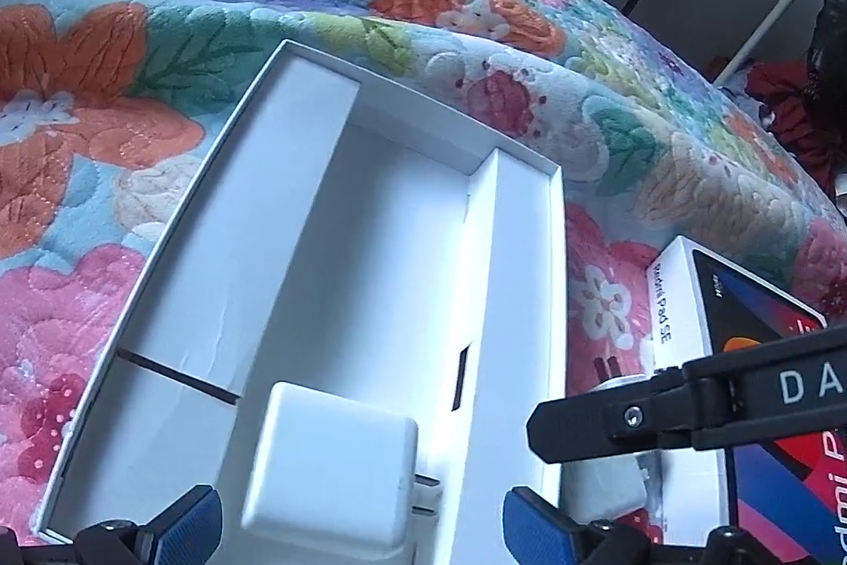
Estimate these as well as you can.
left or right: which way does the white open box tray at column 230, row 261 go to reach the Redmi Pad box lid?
right

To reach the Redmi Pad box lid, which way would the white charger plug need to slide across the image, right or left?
right

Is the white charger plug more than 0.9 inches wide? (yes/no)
yes

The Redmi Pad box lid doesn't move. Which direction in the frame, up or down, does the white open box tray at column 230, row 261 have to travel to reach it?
down

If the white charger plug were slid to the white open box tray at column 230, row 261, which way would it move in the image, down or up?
up

